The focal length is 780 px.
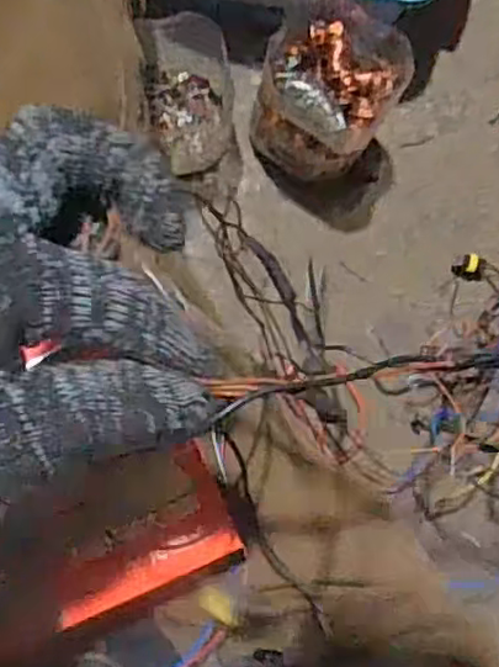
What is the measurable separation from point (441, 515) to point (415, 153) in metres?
0.368

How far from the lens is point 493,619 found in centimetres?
79.4

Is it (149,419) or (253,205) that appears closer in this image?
(149,419)

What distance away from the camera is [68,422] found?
20.4 cm

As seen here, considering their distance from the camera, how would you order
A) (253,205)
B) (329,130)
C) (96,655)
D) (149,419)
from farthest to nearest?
(253,205) > (329,130) > (96,655) > (149,419)

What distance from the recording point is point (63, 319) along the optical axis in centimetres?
20.0

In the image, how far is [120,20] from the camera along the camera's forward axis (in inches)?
21.96

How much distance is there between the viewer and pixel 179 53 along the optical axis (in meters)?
0.784

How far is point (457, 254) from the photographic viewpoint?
31.74 inches

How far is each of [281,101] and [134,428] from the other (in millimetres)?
524

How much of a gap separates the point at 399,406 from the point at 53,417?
2.076ft

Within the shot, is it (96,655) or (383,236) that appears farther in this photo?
(383,236)

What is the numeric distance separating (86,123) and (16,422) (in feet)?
0.281

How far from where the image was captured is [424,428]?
79.6cm

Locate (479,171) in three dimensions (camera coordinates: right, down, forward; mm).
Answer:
(227, -154, 812)

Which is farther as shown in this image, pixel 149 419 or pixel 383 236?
pixel 383 236

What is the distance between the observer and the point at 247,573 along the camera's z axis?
402 millimetres

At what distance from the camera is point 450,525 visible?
804 mm

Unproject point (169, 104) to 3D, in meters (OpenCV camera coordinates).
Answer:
(-0.076, -0.208, 0.767)

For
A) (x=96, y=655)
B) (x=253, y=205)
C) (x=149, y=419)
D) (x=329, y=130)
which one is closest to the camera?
(x=149, y=419)

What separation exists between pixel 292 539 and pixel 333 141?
37.8cm

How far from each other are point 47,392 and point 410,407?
635 millimetres

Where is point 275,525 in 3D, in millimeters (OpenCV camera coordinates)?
(14, 107, 418)
